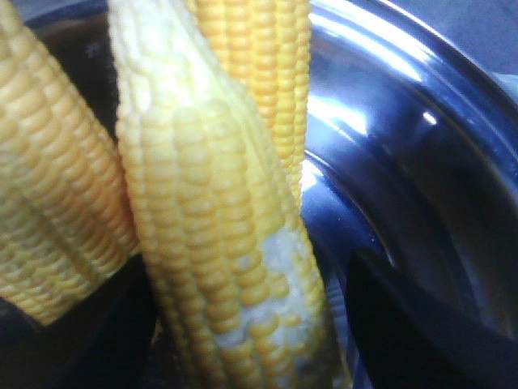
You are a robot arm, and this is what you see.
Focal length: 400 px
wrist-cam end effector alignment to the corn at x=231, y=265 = Left by 5 mm; up by 20 mm.
